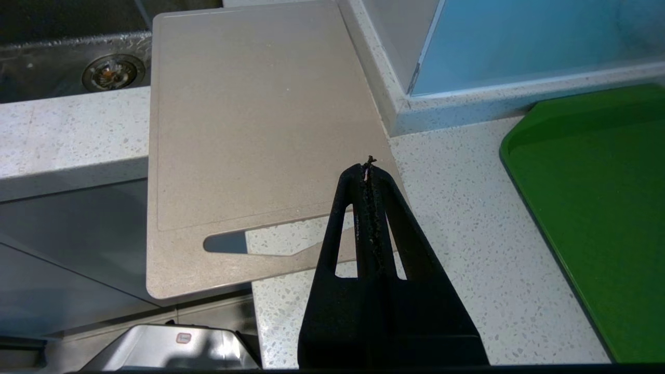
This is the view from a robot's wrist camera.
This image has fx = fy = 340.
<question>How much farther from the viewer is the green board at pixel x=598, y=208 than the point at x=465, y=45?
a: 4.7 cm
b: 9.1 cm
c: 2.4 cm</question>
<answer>a</answer>
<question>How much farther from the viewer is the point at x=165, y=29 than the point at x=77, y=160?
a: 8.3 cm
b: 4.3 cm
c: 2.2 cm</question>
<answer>a</answer>
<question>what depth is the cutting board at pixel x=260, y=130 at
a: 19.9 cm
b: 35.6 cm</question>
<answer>b</answer>
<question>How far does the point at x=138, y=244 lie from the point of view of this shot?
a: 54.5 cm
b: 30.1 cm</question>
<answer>a</answer>
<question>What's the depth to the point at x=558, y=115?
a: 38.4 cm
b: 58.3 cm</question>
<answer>a</answer>
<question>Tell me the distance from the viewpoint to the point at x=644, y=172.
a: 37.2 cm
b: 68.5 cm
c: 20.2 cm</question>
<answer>a</answer>
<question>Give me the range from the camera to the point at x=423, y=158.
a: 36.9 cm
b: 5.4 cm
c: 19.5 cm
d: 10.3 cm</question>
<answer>a</answer>
